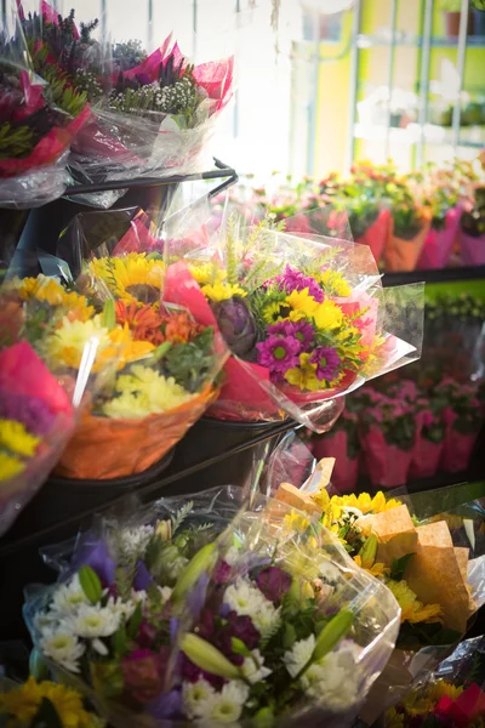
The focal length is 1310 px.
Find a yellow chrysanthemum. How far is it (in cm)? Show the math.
Location: (144, 394)
Edges: (104, 404), (193, 394)
Apparent span = sqrt((193 - 104)**2 + (404 - 394)**2) = 90 px
Actual span ~ 9.9 cm
Distance = focal length * actual span / apparent span = 1310 * 9.9 / 90 = 144.1 cm
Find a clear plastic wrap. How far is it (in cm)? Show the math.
Location: (155, 351)
Edges: (126, 210), (146, 467)
Apparent span = sqrt((146 - 126)**2 + (467 - 210)**2) = 258 px
Actual span ~ 29.5 cm
Distance = focal length * actual span / apparent span = 1310 * 29.5 / 258 = 149.8 cm
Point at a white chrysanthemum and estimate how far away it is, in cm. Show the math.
Location: (335, 680)
Edges: (325, 706), (349, 643)
Apparent span = sqrt((349 - 325)**2 + (706 - 643)**2) = 67 px
Actual span ~ 7.7 cm
Distance = focal length * actual span / apparent span = 1310 * 7.7 / 67 = 150.6 cm
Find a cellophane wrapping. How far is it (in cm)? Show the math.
Location: (217, 618)
Edges: (28, 603), (395, 629)
Apparent span = sqrt((395 - 28)**2 + (629 - 603)**2) = 368 px
Actual span ~ 42.4 cm
Distance = focal length * actual span / apparent span = 1310 * 42.4 / 368 = 150.9 cm
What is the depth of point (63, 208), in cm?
182.9
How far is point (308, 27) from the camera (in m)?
3.472
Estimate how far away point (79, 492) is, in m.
1.499
